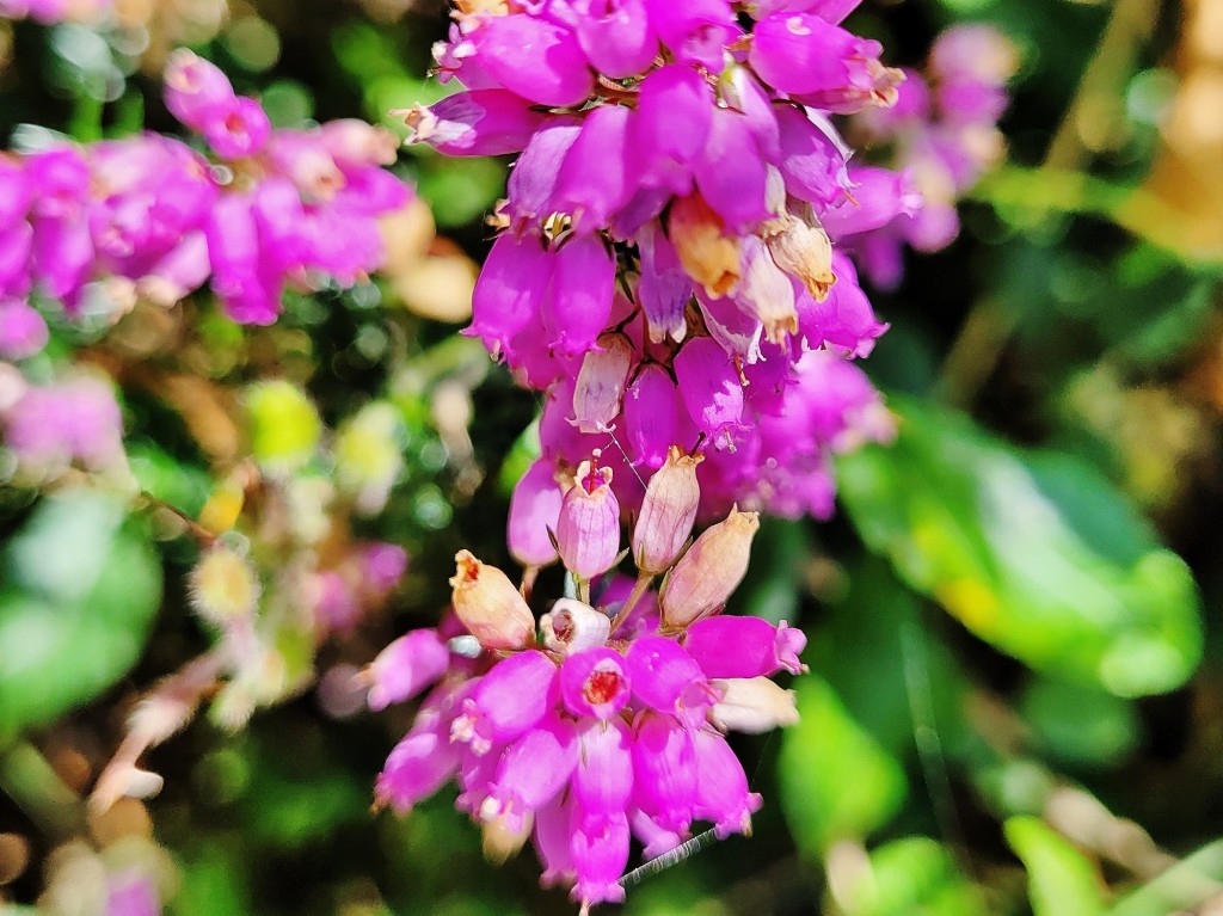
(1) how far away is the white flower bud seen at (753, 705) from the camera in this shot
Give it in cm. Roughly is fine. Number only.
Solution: 6
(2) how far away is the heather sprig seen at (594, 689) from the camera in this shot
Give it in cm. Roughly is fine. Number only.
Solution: 5
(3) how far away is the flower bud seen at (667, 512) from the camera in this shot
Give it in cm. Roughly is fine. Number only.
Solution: 6
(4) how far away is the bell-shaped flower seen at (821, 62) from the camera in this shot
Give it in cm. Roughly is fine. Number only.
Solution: 5
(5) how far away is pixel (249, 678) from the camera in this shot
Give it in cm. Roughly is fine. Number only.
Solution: 8
